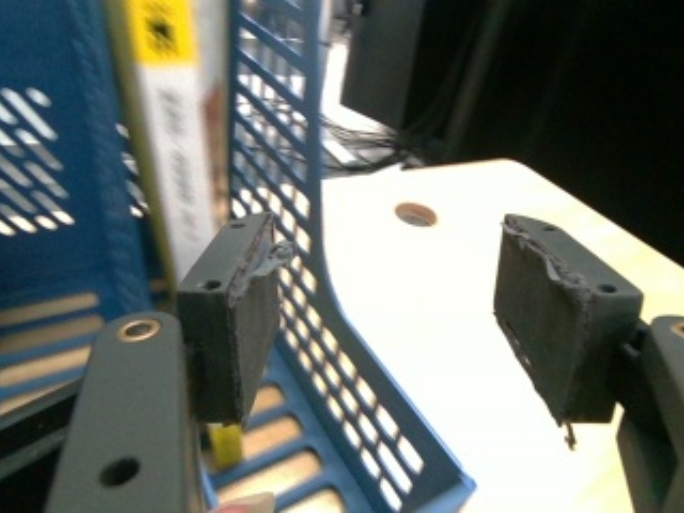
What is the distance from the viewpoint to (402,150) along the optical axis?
6.558 feet

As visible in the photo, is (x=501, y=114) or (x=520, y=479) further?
(x=501, y=114)

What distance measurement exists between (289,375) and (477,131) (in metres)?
1.516

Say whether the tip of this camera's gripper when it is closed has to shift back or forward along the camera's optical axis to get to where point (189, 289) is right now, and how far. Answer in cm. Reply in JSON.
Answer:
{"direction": "back", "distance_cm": 3.5}

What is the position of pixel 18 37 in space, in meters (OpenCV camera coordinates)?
(-0.155, -0.105, 0.226)

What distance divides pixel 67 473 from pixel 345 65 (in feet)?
7.320

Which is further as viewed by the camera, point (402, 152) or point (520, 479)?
point (402, 152)

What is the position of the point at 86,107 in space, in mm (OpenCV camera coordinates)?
(-133, -78, 245)

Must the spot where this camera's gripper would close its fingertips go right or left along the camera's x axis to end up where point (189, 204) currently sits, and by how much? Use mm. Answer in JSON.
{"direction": "left", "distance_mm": 59}

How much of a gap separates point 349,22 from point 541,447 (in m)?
2.182

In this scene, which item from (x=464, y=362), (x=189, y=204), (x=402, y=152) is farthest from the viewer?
(x=402, y=152)

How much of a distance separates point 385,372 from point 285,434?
9.6 centimetres

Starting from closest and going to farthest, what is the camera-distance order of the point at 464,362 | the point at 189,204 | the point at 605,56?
the point at 189,204 → the point at 464,362 → the point at 605,56

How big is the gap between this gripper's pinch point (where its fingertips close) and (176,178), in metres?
0.068

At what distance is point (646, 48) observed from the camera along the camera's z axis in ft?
3.829

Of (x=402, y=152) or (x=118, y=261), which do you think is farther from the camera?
(x=402, y=152)

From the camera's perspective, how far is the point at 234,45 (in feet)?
0.886

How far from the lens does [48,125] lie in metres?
0.255

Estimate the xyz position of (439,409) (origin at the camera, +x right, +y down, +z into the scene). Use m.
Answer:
(0.063, 0.099, 0.297)

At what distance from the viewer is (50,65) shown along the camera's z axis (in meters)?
0.239

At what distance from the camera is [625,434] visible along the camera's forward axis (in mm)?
74

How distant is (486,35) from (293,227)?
1440mm

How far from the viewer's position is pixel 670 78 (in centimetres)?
114.0

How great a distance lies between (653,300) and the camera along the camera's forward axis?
434mm

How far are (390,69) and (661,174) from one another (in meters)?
1.050

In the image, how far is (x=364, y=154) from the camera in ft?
6.592

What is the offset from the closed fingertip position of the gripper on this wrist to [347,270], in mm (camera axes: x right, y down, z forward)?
(-9, 10, 281)
